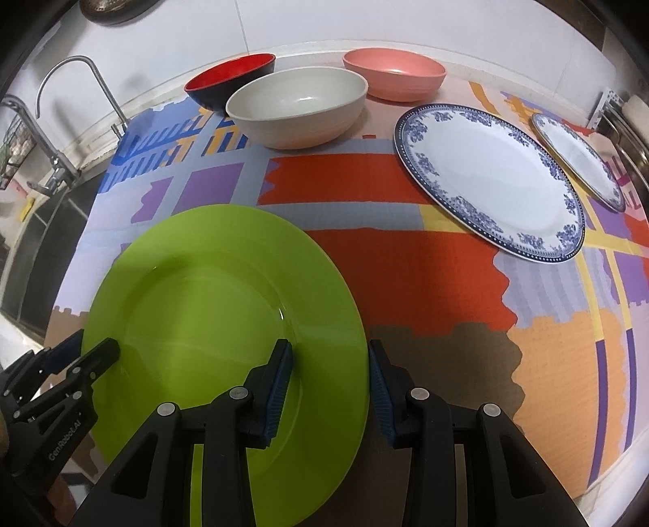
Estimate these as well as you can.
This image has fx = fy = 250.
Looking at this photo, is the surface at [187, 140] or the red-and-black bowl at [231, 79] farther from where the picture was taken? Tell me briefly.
The surface at [187, 140] sits farther back.

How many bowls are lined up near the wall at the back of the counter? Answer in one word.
Three

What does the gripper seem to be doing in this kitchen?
It seems to be picking up or placing a plate among the dishes laid out on the counter.

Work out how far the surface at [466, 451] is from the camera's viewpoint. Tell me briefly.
Roughly 6.0 cm.

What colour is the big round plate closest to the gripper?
The big round plate is lime green.

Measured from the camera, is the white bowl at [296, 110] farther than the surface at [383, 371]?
yes

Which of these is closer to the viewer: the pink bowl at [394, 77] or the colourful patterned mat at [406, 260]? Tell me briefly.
The colourful patterned mat, I think.

